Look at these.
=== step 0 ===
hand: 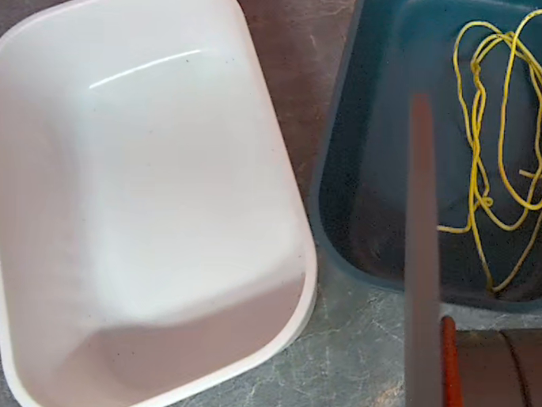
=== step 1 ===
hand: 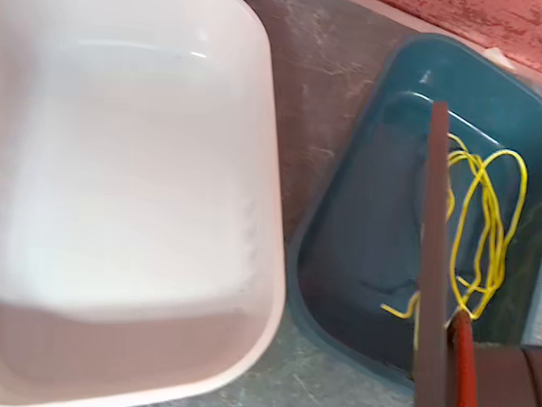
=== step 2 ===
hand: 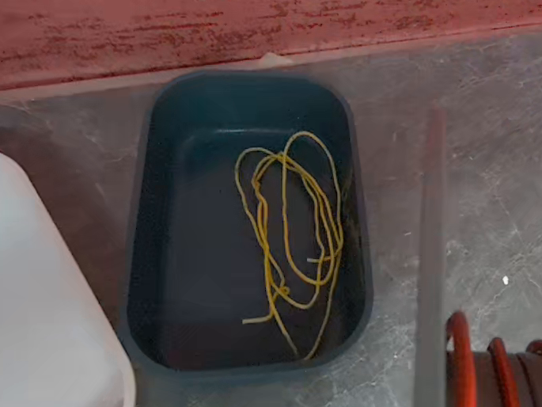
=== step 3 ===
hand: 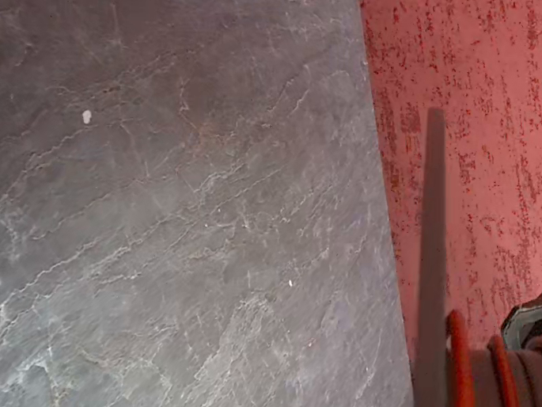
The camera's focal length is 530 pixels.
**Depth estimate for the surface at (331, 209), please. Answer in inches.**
23.2

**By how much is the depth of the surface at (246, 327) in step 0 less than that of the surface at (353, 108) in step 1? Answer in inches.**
3.4

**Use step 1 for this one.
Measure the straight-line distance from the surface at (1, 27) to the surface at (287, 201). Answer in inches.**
7.6

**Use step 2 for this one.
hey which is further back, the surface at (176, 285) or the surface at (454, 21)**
surface at (454, 21)

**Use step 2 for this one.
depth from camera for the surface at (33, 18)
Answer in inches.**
20.7

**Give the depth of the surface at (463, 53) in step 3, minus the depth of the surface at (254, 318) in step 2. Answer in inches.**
10.3

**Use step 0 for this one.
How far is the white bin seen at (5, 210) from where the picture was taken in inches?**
14.1

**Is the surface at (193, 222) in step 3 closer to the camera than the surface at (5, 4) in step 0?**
Yes

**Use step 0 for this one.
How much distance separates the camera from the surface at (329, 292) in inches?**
13.9

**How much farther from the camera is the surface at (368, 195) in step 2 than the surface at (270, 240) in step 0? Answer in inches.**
5.1

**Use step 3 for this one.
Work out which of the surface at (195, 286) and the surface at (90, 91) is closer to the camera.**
surface at (90, 91)

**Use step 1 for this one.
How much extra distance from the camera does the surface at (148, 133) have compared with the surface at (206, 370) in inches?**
3.7

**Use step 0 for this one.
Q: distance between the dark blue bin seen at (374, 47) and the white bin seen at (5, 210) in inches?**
9.4

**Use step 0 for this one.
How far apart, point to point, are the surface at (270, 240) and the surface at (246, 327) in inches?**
2.1

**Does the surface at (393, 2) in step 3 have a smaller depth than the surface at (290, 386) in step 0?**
No

